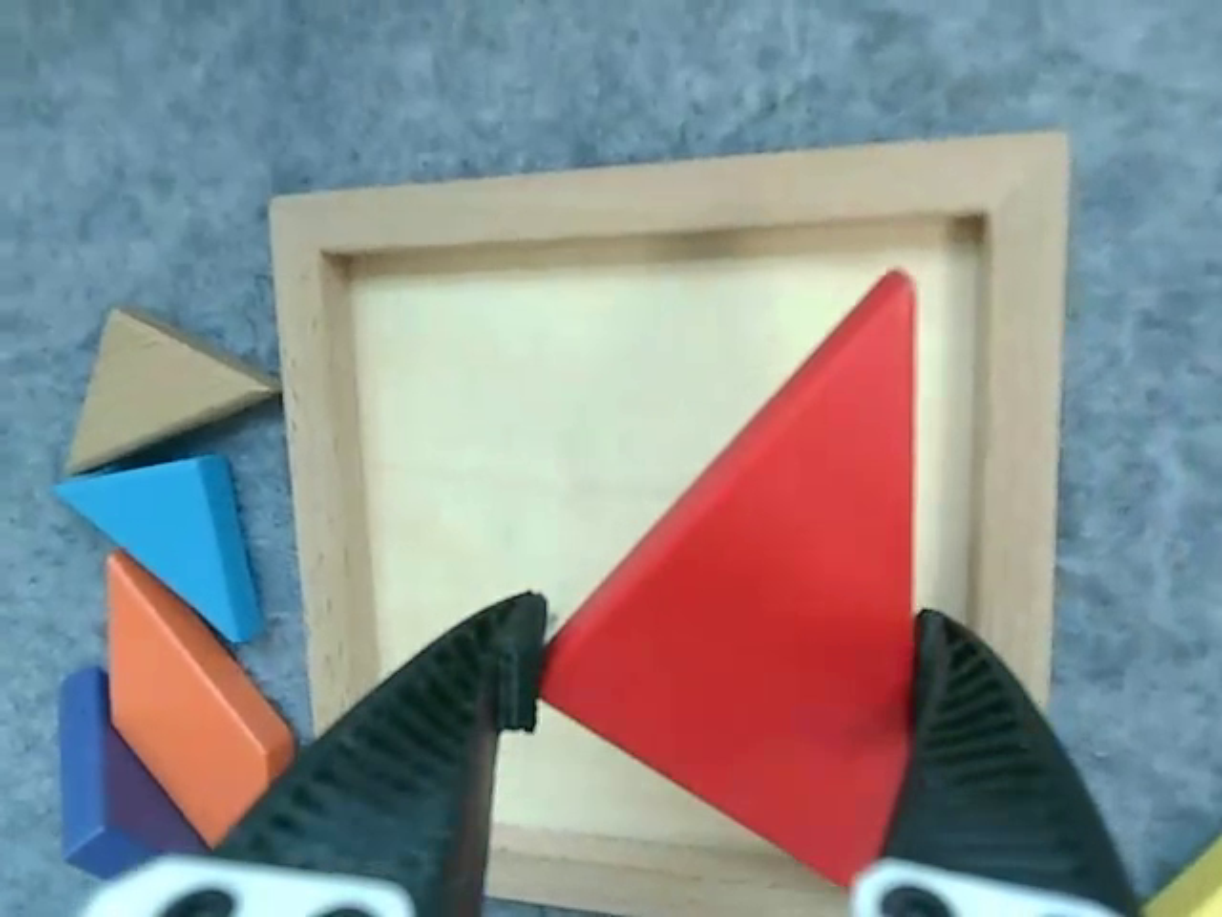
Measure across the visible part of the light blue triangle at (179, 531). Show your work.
Real size ≈ 2.4 cm
Endpoints: (149, 569), (230, 472)
Apparent size = √((230 - 149)² + (569 - 472)²) = 126 px
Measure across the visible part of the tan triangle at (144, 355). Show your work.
Real size ≈ 2.4 cm
Endpoints: (127, 310), (175, 435)
Apparent size = √((175 - 127)² + (435 - 310)²) = 134 px
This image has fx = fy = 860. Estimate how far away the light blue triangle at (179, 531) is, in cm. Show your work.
Distance = focal length × real size / apparent size = 860 × 2.4 / 126 = 16.4 cm
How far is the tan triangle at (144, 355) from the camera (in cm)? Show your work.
Distance = focal length × real size / apparent size = 860 × 2.4 / 134 = 15.4 cm
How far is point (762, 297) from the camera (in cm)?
13.1
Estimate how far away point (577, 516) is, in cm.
14.6
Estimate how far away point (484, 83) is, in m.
0.142
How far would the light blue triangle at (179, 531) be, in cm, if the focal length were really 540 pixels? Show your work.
Distance = focal length × real size / apparent size = 540 × 2.4 / 126 = 10.3 cm
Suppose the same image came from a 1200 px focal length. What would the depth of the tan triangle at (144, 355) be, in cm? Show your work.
Distance = focal length × real size / apparent size = 1200 × 2.4 / 134 = 21.5 cm
